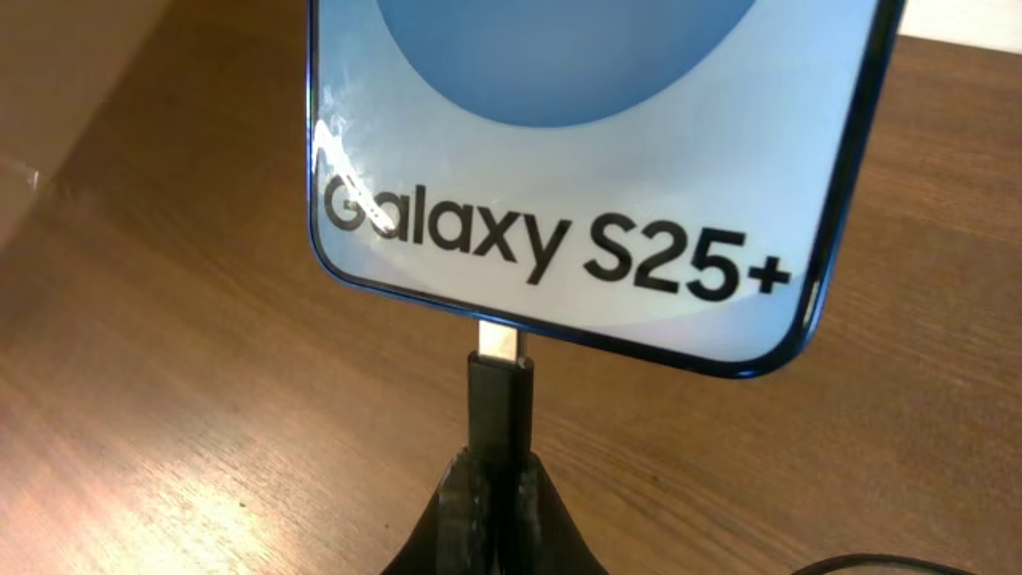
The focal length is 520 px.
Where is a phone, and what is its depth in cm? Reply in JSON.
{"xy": [586, 154], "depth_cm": 6.2}
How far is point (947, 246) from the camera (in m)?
0.35
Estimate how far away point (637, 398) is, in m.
0.38
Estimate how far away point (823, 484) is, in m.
0.33
